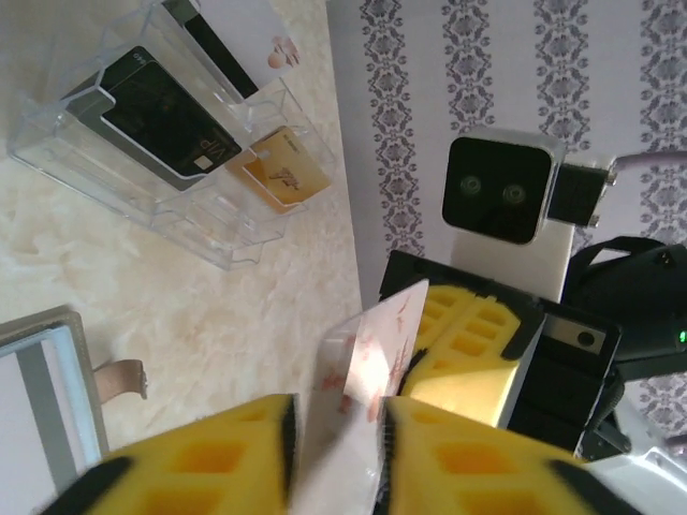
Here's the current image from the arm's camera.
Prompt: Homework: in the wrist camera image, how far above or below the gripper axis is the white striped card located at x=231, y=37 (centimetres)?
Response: 8.2 centimeters up

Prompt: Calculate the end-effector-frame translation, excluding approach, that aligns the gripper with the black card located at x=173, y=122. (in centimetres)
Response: 9.8 centimeters to the left, then 3.7 centimeters up

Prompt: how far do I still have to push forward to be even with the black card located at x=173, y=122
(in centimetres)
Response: around 18.8 centimeters

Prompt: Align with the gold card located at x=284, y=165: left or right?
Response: left

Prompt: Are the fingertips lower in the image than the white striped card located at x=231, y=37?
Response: yes

